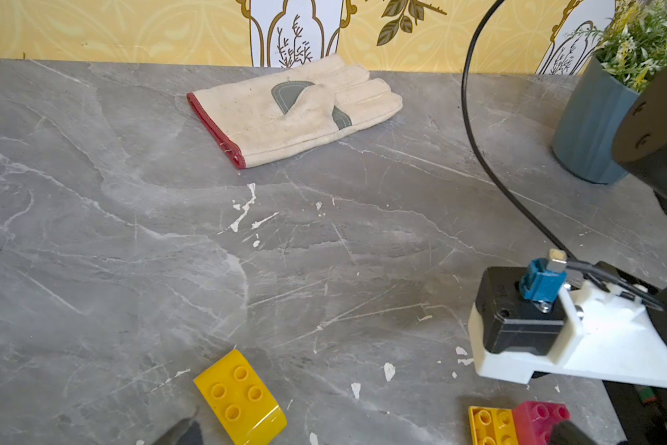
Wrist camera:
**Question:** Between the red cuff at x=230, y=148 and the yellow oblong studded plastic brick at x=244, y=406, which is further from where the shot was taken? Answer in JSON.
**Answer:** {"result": "red cuff"}

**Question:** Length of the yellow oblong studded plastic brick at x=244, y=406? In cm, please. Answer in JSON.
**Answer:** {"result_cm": 6.0}

